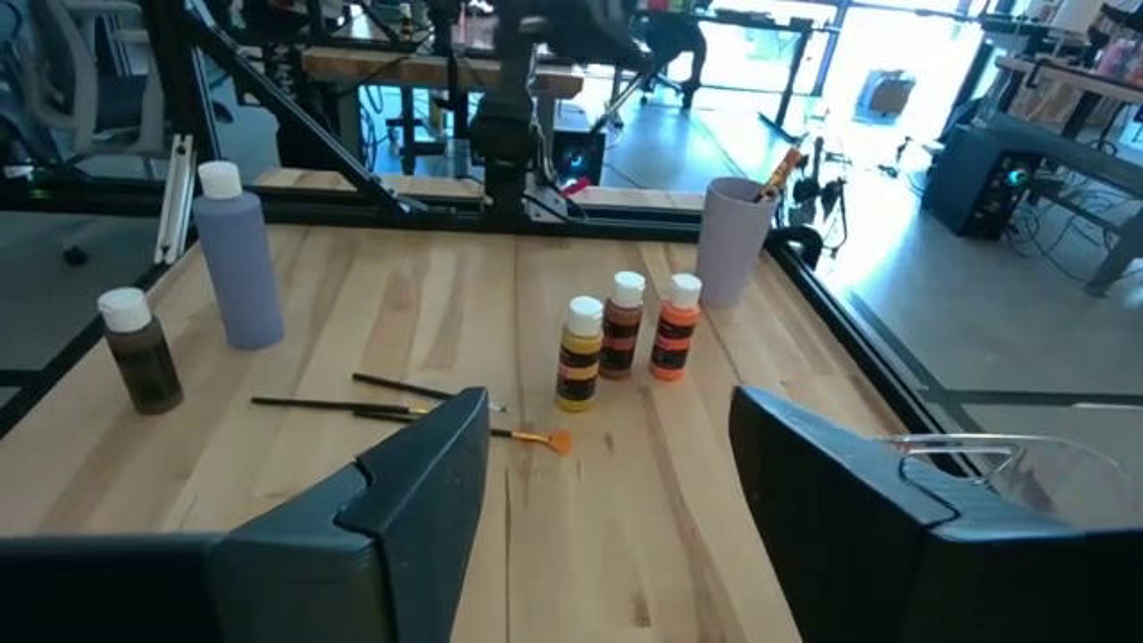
Rebuilding this photo as paper cutout layers, should the purple cup be placed behind the small brown bottle at pixel (x=136, y=342)?
Answer: Yes.
Coming at the purple cup from the same side as the small brown bottle at pixel (x=136, y=342): is that the right or left in the camera image?
Answer: Left.
If this image were split down the middle into two tiles, which tile would hold the tall purple bottle at pixel (x=227, y=208), right or left?
Answer: Left.
Once the picture is rotated 180 degrees, which would have the larger top-origin y pixel value, the purple cup or the small brown bottle at pixel (x=136, y=342)?
Answer: The purple cup.
In a left-right mirrored copy of the photo, which side of the small brown bottle at pixel (x=136, y=342) is the purple cup on, right or left?
Answer: Left.
If you swept your gaze across the photo from one side edge to the other, which edge, left or right, should you start from to reach the tall purple bottle at pixel (x=227, y=208) as late as possible?
Answer: Right.
